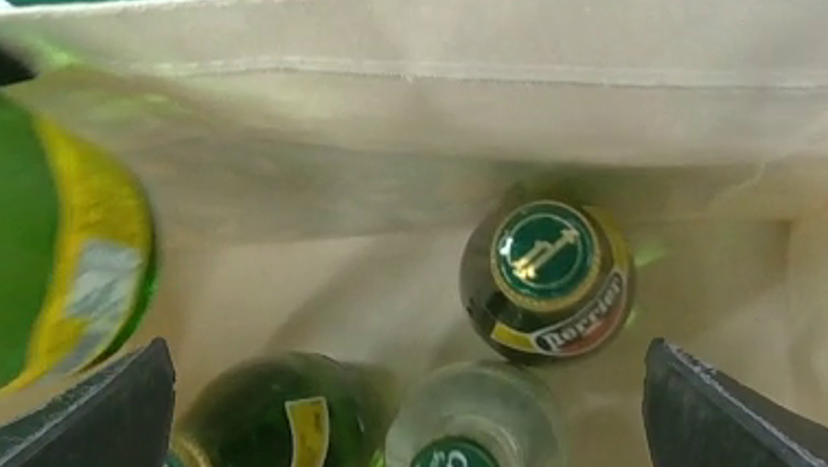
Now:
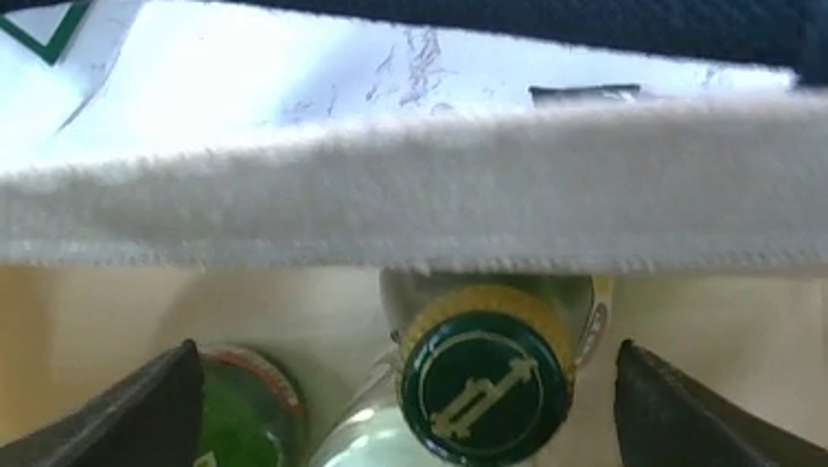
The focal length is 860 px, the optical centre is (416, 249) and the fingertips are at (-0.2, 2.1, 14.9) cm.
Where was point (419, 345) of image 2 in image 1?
[508, 223]
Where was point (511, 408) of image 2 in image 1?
[561, 260]
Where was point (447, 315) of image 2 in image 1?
[524, 209]
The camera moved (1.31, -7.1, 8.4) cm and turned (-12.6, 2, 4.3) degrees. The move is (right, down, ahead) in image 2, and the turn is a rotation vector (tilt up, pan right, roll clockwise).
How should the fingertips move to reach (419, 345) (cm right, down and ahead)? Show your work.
Same point in image 1: (508, 223)
Lens distortion: small
With the camera's turn undone = (508, 223) rotated by (12.6, -2, -4.3) degrees = (471, 24)
Parallax in y = 24 - 345 = -321 px
Pixels from centre = 24 - 249 = -225 px
Depth = (focal length · move down - pixels from centre · move ahead) / parallax = (860 · (-7.1) - (-225) · 8.4) / (-321) = (-6106 - (-1890)) / (-321) = -4216 / (-321) = 13.1 cm
Right of the camera = (x - centre x) · depth / focal length = (419 - 416) · 13.1 / 860 = 0.0 cm
Down from the camera = (y - centre y) · depth / focal length = (345 - 249) · 13.1 / 860 = 1.5 cm
Offset = (right, down, depth) - fingertips = (0.0, 1.5, 13.1) - (-0.2, 2.1, 14.9) = (0.2, -0.6, -1.8) cm
Would closing now pinch that exact spot? maybe
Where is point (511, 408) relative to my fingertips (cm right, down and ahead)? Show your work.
Same point in image 1: (561, 260)
Lens distortion: small
With the camera's turn undone = (561, 260) rotated by (12.6, -2, -4.3) degrees = (526, 59)
Parallax in y = 59 - 408 = -349 px
Pixels from centre = 59 - 249 = -190 px
Depth = (focal length · move down - pixels from centre · move ahead) / parallax = (860 · (-7.1) - (-190) · 8.4) / (-349) = (-6106 - (-1596)) / (-349) = -4510 / (-349) = 12.9 cm
Right of the camera = (x - centre x) · depth / focal length = (511 - 416) · 12.9 / 860 = 1.4 cm
Down from the camera = (y - centre y) · depth / focal length = (408 - 249) · 12.9 / 860 = 2.4 cm
Offset = (right, down, depth) - fingertips = (1.4, 2.4, 12.9) - (-0.2, 2.1, 14.9) = (1.6, 0.3, -2.0) cm
Would closing now pinch that exact spot? maybe
